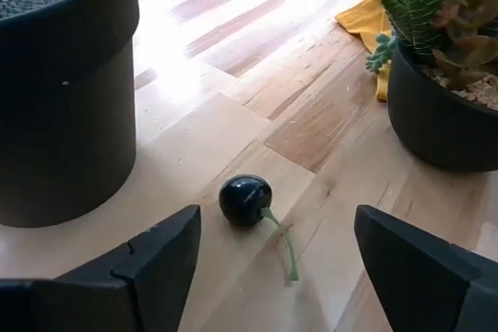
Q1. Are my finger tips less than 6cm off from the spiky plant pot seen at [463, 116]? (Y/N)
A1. N.

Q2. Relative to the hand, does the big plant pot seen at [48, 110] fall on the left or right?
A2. Left.

